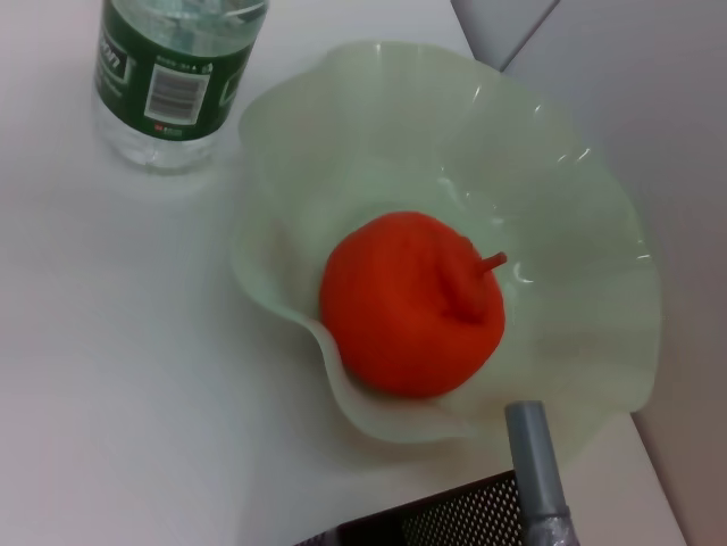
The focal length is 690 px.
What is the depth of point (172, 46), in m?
0.253
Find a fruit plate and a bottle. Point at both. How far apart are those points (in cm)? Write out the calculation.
Fruit plate: at (392, 125), depth ≈ 36.0 cm
Bottle: at (173, 56), depth ≈ 25.6 cm
Offset in the image plane ≈ 8.4 cm
Depth offset = 36.0 - 25.6 = 10.4 cm
Distance = sqrt(offset in the image plane^2 + depth offset^2) = sqrt(8.4^2 + 10.4^2) = 13.4 cm
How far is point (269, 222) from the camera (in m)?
0.301
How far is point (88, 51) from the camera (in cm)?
33.7
